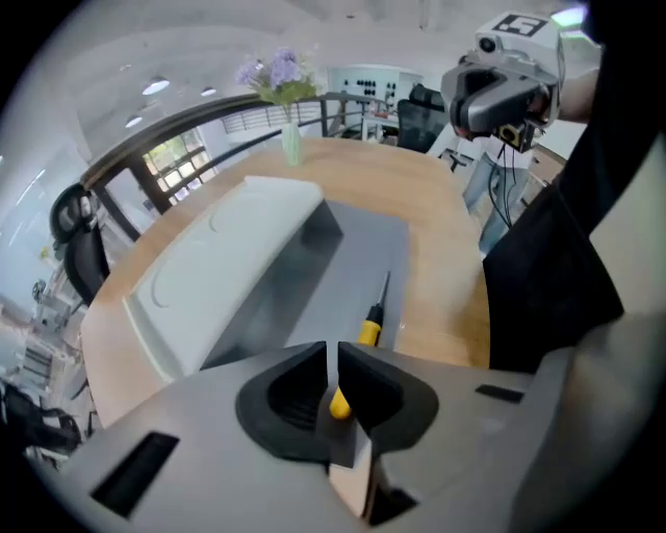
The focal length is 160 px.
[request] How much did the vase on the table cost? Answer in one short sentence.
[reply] The photo can't show what the vase cost.
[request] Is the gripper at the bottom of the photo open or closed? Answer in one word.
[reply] Closed
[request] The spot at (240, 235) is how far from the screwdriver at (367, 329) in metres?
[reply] 0.162 meters
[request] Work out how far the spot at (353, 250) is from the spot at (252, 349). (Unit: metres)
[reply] 0.177 meters
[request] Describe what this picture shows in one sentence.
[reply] A gripper's black fingers are at a yellow and black screwdriver on a round wooden table, which also has a grey mat, a large white object and a vase of purple flowers, with an office-like room behind and another gripper device held up at the right.
